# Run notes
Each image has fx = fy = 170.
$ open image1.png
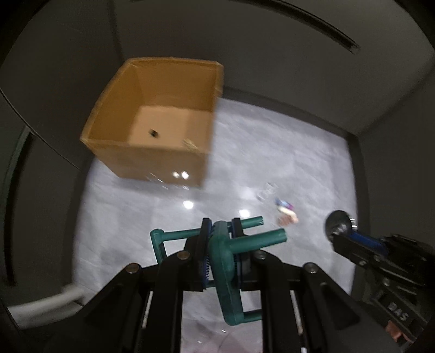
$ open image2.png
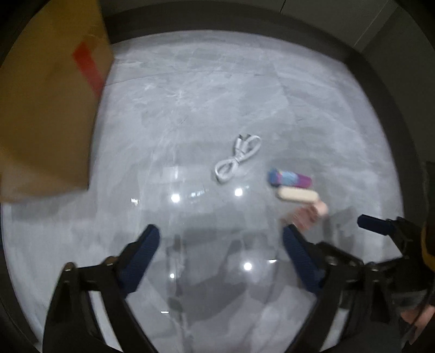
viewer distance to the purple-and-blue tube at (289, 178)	19.5 cm.
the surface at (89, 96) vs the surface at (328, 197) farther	The surface at (328, 197).
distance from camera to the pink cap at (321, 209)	18.7 cm.
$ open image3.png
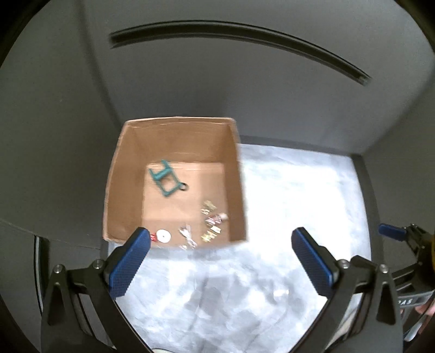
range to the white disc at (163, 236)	44.8 cm.
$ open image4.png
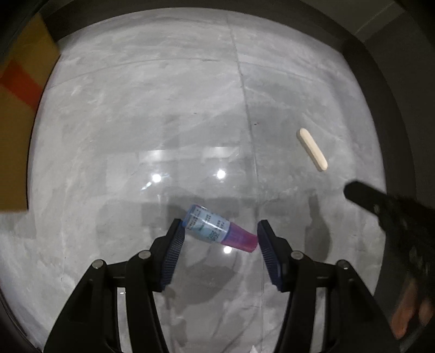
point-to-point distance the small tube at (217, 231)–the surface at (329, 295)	8.8 cm.
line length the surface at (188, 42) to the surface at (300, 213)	26.7 cm.
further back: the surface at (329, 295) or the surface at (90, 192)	The surface at (90, 192).
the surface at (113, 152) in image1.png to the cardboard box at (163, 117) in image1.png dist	28.3 cm.
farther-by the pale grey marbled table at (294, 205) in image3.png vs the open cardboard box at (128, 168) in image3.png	14.9 cm.
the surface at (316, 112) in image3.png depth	39.2 cm.
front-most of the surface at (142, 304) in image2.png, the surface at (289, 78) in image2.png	The surface at (142, 304) in image2.png.
